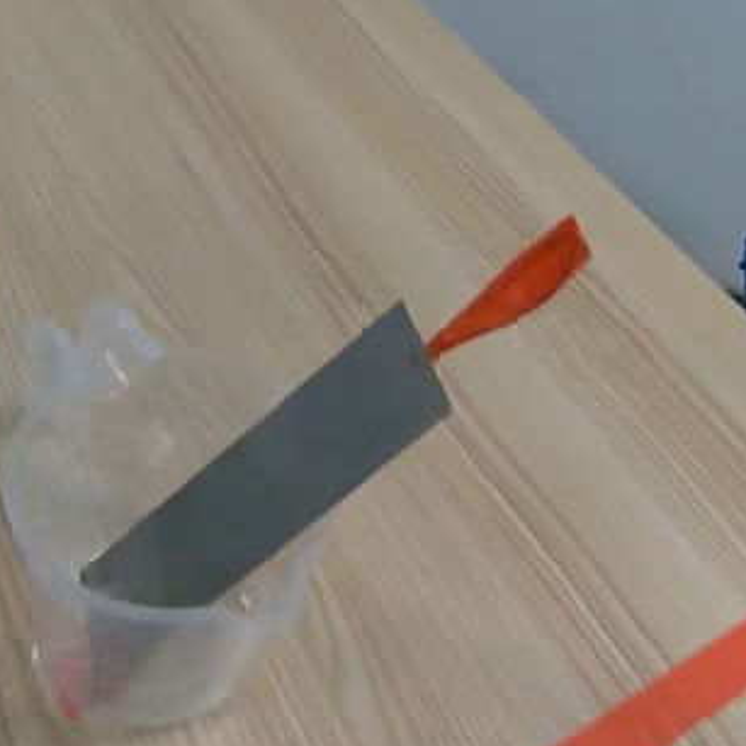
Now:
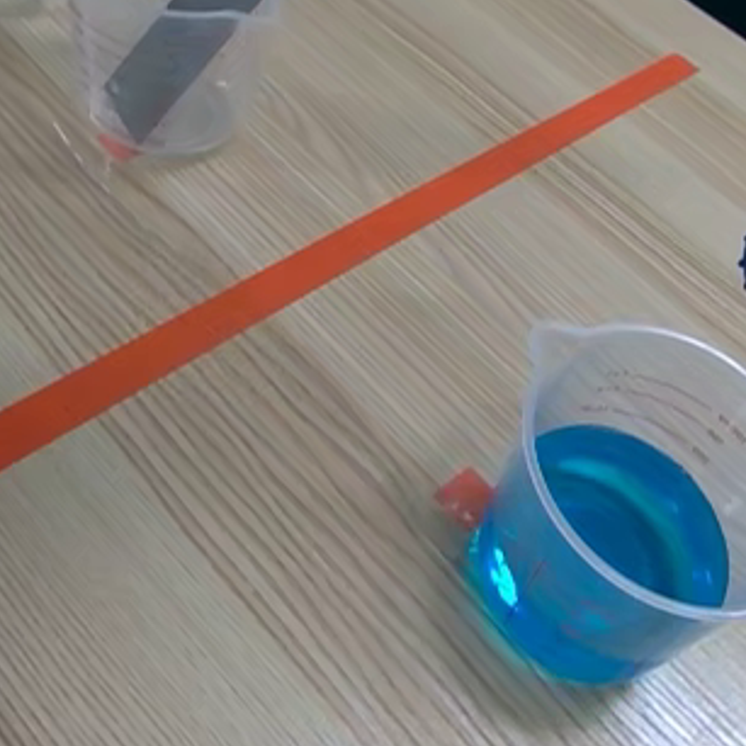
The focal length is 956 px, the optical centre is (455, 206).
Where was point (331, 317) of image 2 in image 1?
out of view
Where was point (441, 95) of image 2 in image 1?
[540, 609]
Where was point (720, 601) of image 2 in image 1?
out of view
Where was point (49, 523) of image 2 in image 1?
out of view
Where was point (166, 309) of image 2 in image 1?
out of view
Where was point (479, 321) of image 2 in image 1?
out of view
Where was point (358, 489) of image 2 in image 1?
out of view
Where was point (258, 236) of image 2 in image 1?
out of view
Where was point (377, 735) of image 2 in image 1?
out of view
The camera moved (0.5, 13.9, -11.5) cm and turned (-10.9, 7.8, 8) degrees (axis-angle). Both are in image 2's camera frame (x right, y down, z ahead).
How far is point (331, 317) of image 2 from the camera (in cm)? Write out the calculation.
In image 1: out of view, so can't triangulate
Depth by eye ≈ 38.5 cm
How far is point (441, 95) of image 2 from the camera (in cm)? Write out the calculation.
In image 1: (540, 609)
Lens distortion: small
Without the rotation = (540, 609) rotated by (10.9, -7.8, -8) degrees = (448, 401)
Shift in y = 401 − 95 = 306 px
Pixels from centre = 401 − 206 = 195 px
Depth = (focal length × move down − pixels from centre × move ahead) / shift = (956 × 13.9 − 195 × (-11.5)) / 306 = (13288.4 − (-2242.5)) / 306 = 15530.9 / 306 = 50.8 cm
